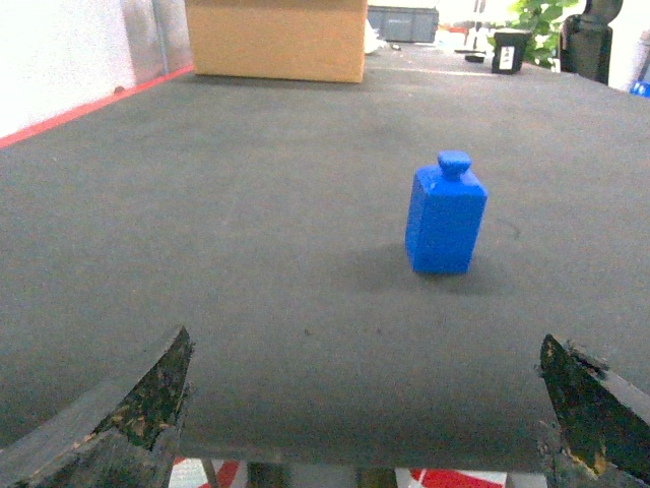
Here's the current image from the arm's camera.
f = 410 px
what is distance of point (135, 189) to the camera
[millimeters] 451 millimeters
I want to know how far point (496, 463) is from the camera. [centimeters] 22.2 centimeters
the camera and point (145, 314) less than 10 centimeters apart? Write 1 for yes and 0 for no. 0
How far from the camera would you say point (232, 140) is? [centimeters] 62.1 centimeters
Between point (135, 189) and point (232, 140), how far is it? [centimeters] 20.8 centimeters
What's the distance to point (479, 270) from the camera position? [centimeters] 33.3 centimeters
